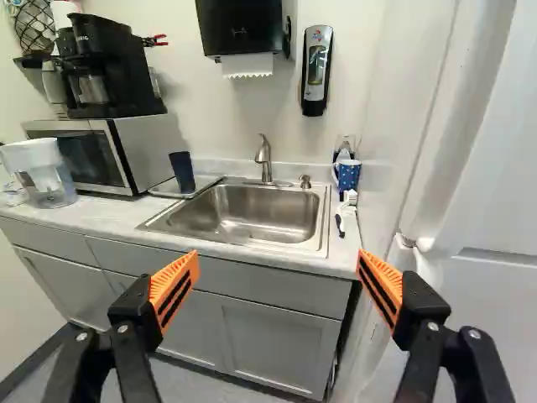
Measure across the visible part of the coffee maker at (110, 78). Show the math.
True size: about 32.7 cm
Endpoints: (107, 19), (112, 117)
Apparent size = sqrt((112 - 107)^2 + (117 - 19)^2) = 98 px
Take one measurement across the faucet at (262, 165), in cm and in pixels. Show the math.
True size: about 23.1 cm
Endpoints: (261, 133), (264, 183)
Apparent size = sqrt((264 - 261)^2 + (183 - 133)^2) = 50 px
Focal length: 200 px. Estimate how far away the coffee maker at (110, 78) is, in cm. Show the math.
Distance from the camera = focal length * true size / apparent size = 200 * 32.7 / 98 = 66.7 cm
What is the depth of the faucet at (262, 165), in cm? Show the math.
Distance from the camera = focal length * true size / apparent size = 200 * 23.1 / 50 = 92.4 cm
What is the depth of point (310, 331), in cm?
62.9
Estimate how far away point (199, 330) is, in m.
0.809
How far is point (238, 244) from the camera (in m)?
0.563
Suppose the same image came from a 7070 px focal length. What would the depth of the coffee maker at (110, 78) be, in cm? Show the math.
Distance from the camera = focal length * true size / apparent size = 7070 * 32.7 / 98 = 2359.1 cm
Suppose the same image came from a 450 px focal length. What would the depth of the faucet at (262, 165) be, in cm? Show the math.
Distance from the camera = focal length * true size / apparent size = 450 * 23.1 / 50 = 207.9 cm
